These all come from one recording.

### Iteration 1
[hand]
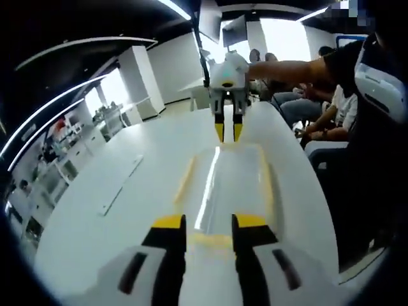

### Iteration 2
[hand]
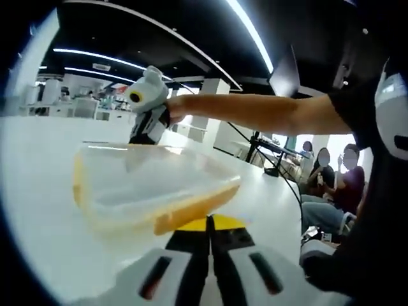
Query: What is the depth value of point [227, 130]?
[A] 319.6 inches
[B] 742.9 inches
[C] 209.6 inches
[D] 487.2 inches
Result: C
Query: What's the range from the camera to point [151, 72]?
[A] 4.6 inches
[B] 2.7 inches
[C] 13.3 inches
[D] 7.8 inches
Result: D
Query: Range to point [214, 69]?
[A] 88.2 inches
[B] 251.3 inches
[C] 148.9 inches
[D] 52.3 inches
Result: C
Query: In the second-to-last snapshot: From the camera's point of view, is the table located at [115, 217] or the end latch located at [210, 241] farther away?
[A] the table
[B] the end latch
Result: A
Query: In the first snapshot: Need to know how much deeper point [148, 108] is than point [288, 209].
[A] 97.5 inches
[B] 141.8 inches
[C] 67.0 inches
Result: B
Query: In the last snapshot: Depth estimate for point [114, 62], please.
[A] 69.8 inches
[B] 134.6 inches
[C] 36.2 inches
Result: B
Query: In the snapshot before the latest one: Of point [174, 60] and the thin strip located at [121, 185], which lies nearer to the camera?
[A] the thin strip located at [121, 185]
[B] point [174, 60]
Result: A
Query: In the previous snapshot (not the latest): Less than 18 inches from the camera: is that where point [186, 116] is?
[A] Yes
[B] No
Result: B
